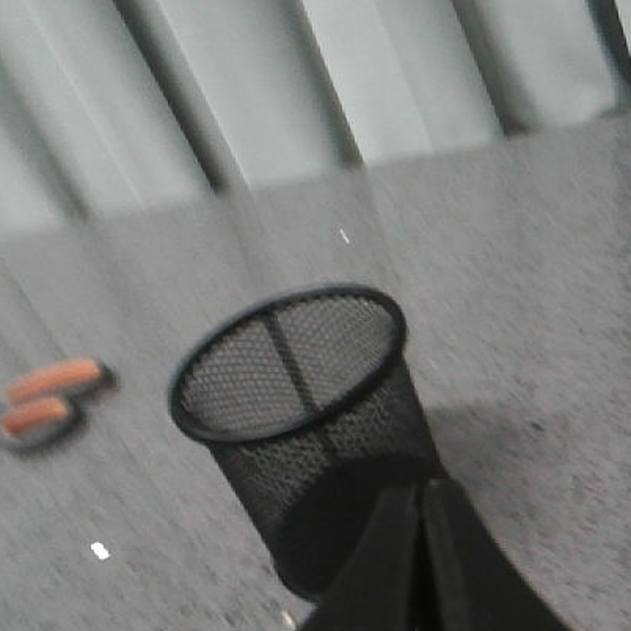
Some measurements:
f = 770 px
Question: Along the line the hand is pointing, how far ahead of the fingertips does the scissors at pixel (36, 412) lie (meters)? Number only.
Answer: 0.327

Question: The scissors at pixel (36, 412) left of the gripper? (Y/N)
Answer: Y.

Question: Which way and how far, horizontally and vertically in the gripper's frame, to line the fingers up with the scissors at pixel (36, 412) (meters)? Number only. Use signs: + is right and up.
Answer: [-0.231, -0.138]

